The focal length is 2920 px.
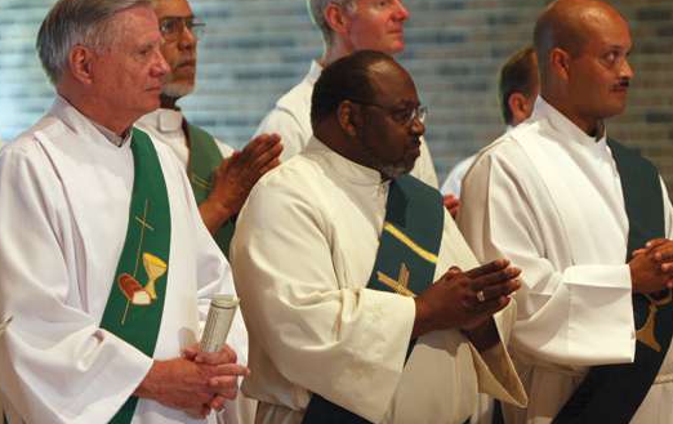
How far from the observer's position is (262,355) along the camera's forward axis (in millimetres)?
8394

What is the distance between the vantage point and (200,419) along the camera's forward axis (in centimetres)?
742

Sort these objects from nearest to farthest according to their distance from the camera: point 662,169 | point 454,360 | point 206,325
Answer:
point 206,325, point 454,360, point 662,169

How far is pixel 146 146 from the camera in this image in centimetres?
783

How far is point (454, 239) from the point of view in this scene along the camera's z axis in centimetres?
885

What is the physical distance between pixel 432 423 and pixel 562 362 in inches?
41.2

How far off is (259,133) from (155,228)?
273 centimetres

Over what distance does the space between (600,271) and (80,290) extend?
2537mm

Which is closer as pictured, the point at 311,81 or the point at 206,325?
the point at 206,325

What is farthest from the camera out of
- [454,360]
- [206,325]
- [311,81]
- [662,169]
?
[662,169]

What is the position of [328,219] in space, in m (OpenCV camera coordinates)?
(-0.02, 0.02, 8.30)

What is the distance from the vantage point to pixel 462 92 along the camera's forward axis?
629 inches

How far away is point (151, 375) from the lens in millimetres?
7071

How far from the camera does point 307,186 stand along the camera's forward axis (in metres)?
8.40

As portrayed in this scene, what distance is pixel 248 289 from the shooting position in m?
8.27

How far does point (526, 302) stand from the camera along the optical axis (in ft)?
30.2

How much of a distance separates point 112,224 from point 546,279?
225 centimetres

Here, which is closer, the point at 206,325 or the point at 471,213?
the point at 206,325

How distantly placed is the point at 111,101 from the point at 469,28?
851 centimetres

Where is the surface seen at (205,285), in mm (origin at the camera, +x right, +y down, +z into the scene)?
(-353, 198, 7878)

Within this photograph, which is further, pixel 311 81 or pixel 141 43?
pixel 311 81

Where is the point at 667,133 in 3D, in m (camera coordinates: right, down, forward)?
(1.74, -0.41, 15.40)

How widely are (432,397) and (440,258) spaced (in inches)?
22.9
